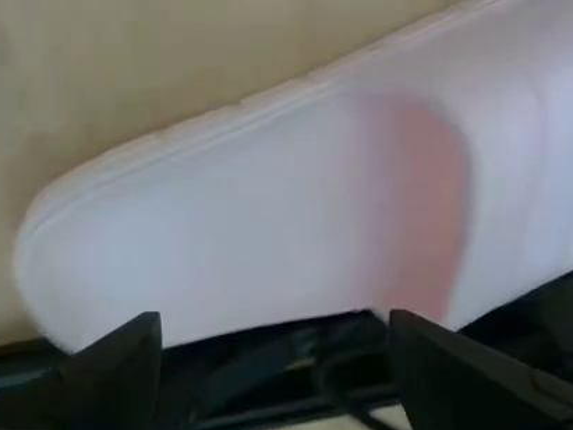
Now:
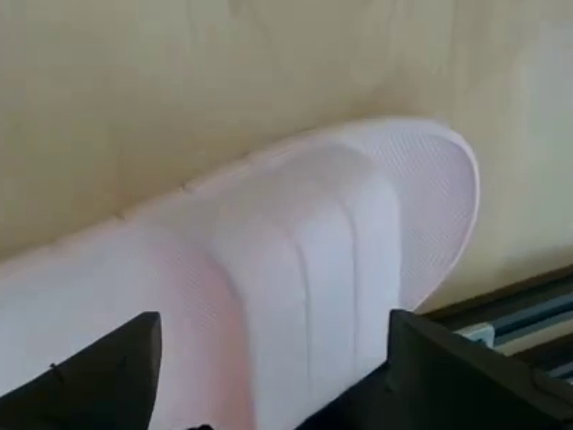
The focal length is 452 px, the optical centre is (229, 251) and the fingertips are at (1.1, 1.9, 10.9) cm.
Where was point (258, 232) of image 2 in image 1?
[493, 83]
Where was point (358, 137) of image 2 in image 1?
out of view
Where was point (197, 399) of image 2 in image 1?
[373, 279]
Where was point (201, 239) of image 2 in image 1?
[421, 90]
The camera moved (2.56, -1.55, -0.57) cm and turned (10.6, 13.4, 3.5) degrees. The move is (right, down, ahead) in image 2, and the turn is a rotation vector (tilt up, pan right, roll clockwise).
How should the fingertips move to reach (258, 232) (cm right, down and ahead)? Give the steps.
Match in image 1: (493, 83)
Lens distortion: small
Corrected for the turn = (493, 83) rotated by (-10.6, -13.4, -3.5) degrees = (351, 174)
Disparity in x = 351 − 258 = 93 px
Pixels from centre = 351 − 229 = 122 px
Depth = (focal length × move right − pixels from centre × move ahead) ÷ disparity = (452 × 2.56 − 122 × (-0.57)) ÷ 93 = (1157.12 − (-69.54)) ÷ 93 = 1226.66 ÷ 93 = 13.2 cm
Right of the camera = (x − centre x) × depth ÷ focal length = (258 − 229) × 13.2 ÷ 452 = 0.8 cm
Down from the camera = (y − centre y) × depth ÷ focal length = (232 − 251) × 13.2 ÷ 452 = -0.6 cm
From the fingertips = (right, down, depth) − fingertips = (0.8, -0.6, 13.2) − (1.1, 1.9, 10.9) = (-0.3, -2.5, 2.3) cm
Is that point where the fingertips would close? no
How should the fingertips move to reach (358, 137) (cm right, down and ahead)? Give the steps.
Match in image 1: out of view, so can't triangulate
Depth by eye ≈ 15.9 cm
Right of the camera = (x − centre x) × depth ÷ focal length = (358 − 229) × 15.9 ÷ 452 = 4.5 cm
Down from the camera = (y − centre y) × depth ÷ focal length = (137 − 251) × 15.9 ÷ 452 = -4.0 cm
From the fingertips = (right, down, depth) − fingertips = (4.5, -4.0, 15.9) − (1.1, 1.9, 10.9) = (3.4, -5.9, 5.0) cm
Is that point where the fingertips would close? no
